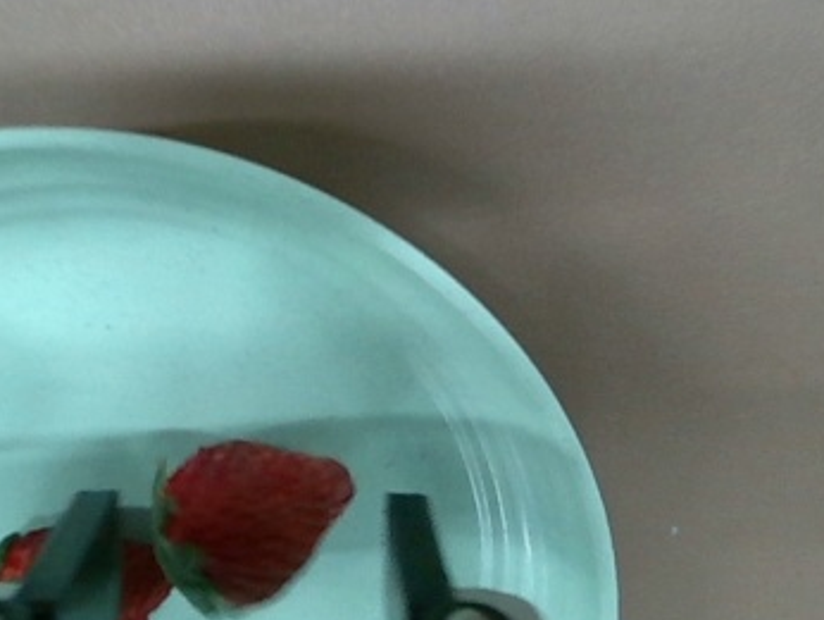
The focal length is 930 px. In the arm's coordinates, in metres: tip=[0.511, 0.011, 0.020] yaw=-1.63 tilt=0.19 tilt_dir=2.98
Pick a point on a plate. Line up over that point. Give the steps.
Plate: at (253, 256)
Where the gripper would land: (249, 543)
Gap right in the image ≈ 0.000 m
Gap up in the image ≈ 0.046 m
Image right, in the arm's axes = (cos(yaw), sin(yaw)) = (cos(-1.63), sin(-1.63)) = (-0.059, -0.998)
Image up, in the arm's axes = (-sin(yaw), cos(yaw)) = (0.998, -0.059)
Move = gap right × image right + gap up × image up = 0.000 × (-0.059, -0.998) + 0.046 × (0.998, -0.059) = (0.046, -0.003) m
Goal = tip + move = (0.511, 0.011) + (0.046, -0.003) = (0.557, 0.008) m
Distance to move = √(0.046² + (-0.003)²) = 0.046 m
Lined up before the move (within 0.02 m)? 0.046 ≥ 0.02, so no
